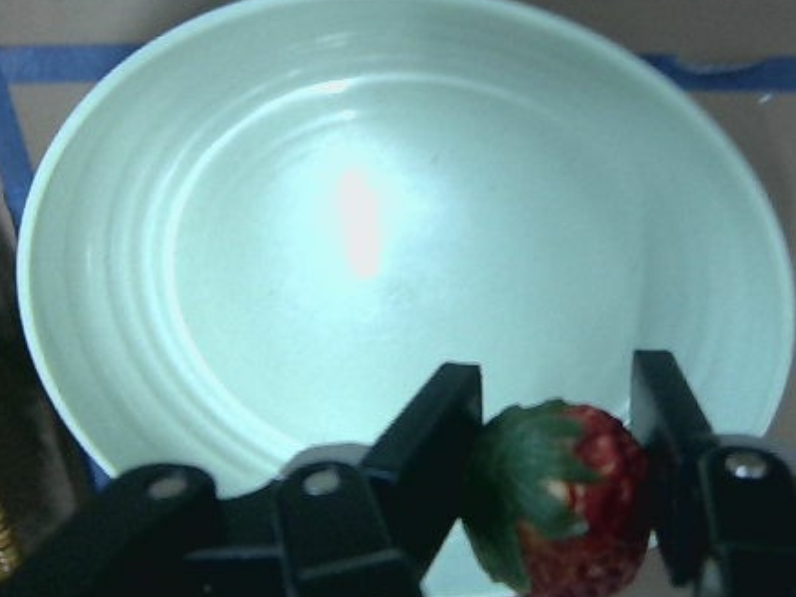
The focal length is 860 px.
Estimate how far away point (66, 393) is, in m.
0.229
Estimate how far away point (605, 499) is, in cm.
12.4
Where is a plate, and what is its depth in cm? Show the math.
Pixel: (338, 188)
Opposite edges: (19, 269), (757, 183)
Size in the image = √((757 − 19)² + (269 − 183)²) = 743 px
Real size ≈ 18.0 cm
Depth = focal length × real size / size in the image = 860 × 18.0 / 743 = 20.8 cm
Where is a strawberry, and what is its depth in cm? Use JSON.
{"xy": [557, 512], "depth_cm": 12.3}
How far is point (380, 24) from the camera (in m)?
0.189
